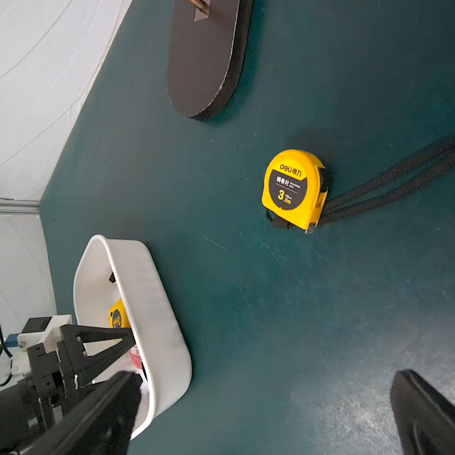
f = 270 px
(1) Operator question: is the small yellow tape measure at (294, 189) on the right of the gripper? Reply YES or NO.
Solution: YES
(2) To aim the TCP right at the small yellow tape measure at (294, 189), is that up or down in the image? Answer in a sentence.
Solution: For the jaws to point directly at the small yellow tape measure at (294, 189), the camera frame direction is up.
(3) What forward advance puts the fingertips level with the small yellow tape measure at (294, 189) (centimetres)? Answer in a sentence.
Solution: The remaining forward travel before the fingers are even with the small yellow tape measure at (294, 189) is 15.8 cm.
